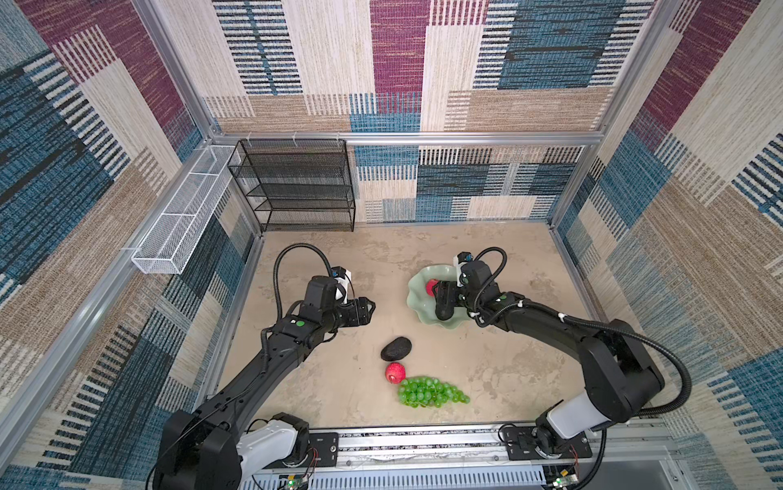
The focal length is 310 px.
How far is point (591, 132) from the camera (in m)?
0.977
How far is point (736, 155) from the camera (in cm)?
59.4
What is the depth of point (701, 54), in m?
0.659
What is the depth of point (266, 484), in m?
0.709
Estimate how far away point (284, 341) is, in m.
0.553
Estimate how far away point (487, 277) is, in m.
0.705
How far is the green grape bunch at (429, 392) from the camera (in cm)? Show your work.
Edges: (397, 392), (461, 392)
Physical span ≈ 17.1 cm
Span in pixels = 461 − 397 = 64 px
Distance = focal length × physical span ÷ span in pixels = 310 × 17.1 ÷ 64 = 82.8 cm
